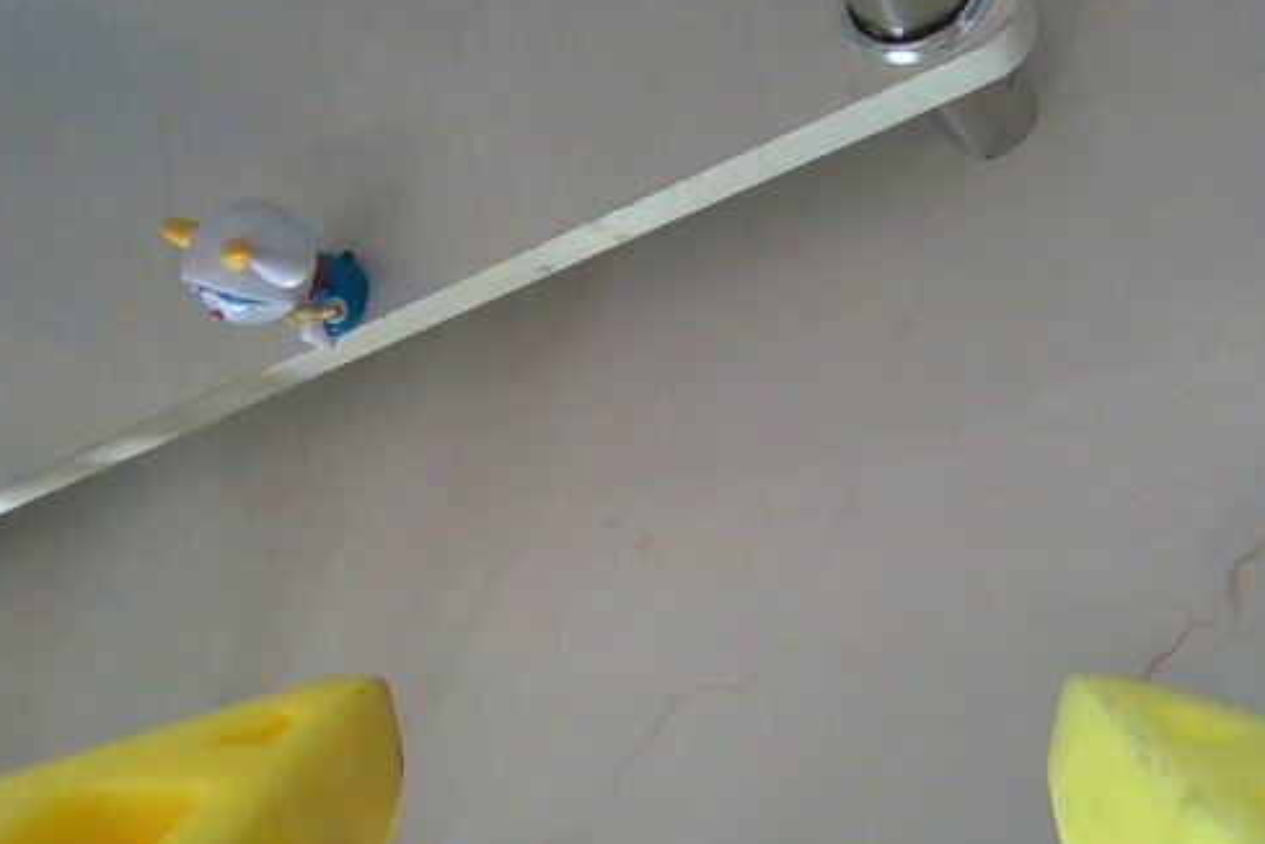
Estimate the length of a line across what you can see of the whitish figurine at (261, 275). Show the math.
Physical span ≈ 2.7 cm
Edges: (249, 322), (281, 207)
Apparent span = √((281 - 249)² + (322 - 207)²) = 119 px
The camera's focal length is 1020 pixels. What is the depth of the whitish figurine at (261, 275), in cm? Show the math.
Distance = focal length · physical span / apparent span = 1020 · 2.7 / 119 = 23.1 cm
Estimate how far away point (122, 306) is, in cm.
30.6
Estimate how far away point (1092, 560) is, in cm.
22.8
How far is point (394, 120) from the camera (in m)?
0.26
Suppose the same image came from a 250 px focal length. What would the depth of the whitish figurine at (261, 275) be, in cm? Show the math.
Distance = focal length · physical span / apparent span = 250 · 2.7 / 119 = 5.7 cm
